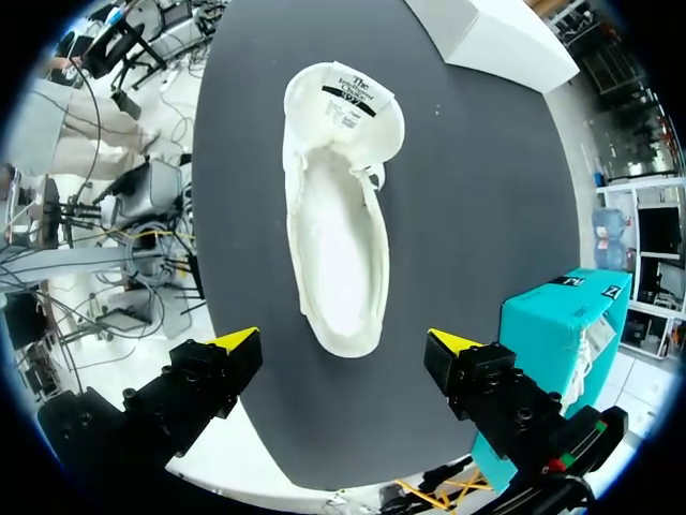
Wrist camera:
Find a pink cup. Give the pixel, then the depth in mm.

not in view

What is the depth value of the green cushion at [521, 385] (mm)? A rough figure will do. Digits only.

green cushion not found

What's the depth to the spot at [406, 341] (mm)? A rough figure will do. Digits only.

270

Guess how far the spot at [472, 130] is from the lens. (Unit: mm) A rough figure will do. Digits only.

262

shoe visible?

yes

